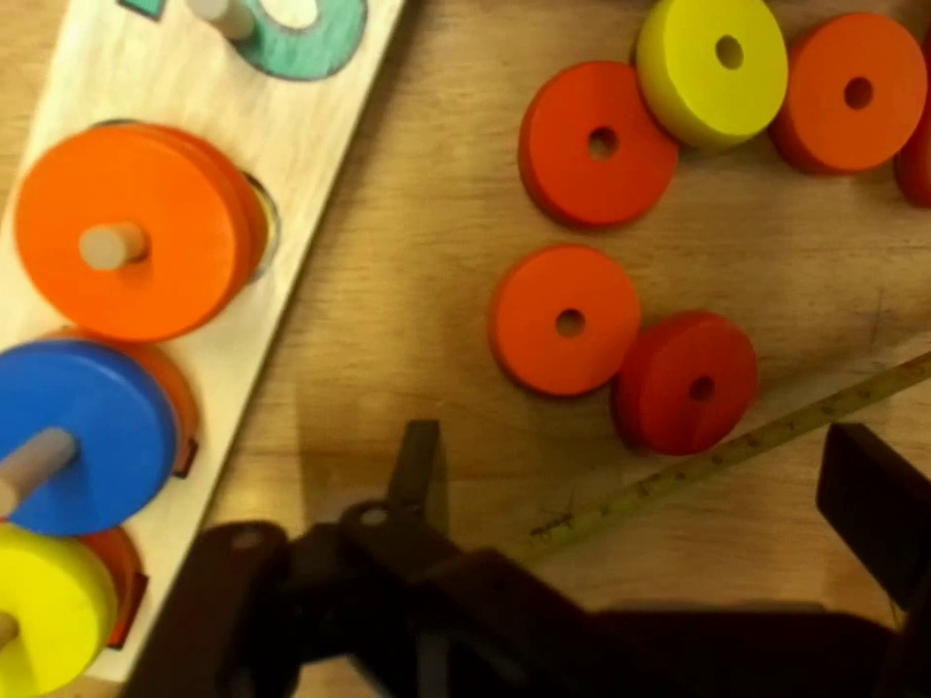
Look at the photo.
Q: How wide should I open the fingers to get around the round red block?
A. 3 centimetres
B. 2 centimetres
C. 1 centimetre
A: A
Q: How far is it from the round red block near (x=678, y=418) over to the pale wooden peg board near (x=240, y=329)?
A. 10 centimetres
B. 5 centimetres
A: A
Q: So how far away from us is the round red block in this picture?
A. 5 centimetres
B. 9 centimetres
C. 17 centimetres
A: C
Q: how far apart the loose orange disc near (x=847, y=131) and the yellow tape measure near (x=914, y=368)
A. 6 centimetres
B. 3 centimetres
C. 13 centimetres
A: A
